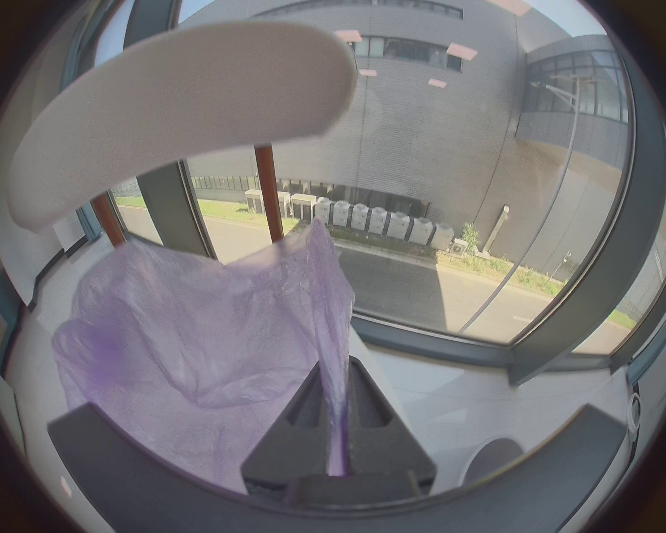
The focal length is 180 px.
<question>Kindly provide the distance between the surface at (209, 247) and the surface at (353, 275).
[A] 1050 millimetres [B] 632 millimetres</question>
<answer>[B]</answer>
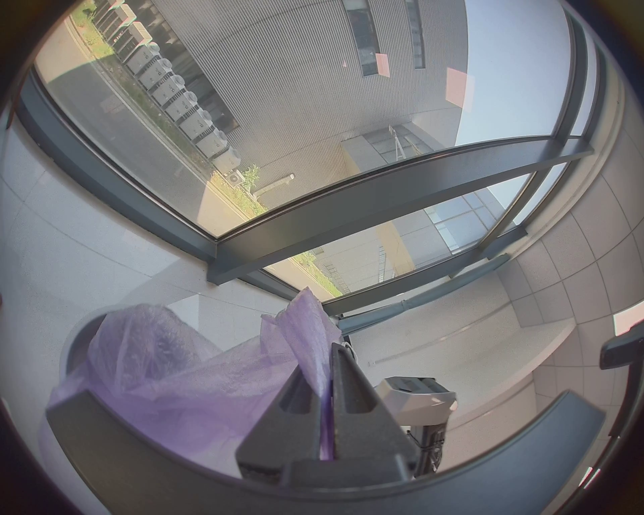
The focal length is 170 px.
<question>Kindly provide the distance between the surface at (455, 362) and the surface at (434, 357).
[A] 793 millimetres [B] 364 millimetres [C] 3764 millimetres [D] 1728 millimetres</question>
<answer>[B]</answer>
